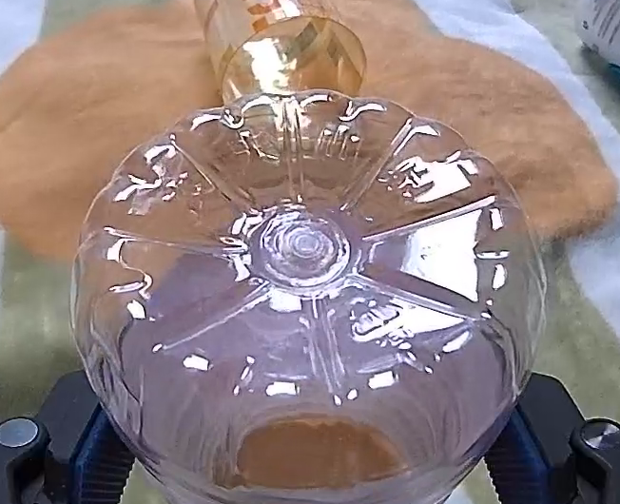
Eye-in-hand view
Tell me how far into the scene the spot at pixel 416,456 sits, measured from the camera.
Approximately 72 mm
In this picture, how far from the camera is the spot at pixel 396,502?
Approximately 76 mm
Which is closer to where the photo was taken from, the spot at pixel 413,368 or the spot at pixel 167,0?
The spot at pixel 413,368
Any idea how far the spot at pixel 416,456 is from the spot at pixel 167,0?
Approximately 280 mm
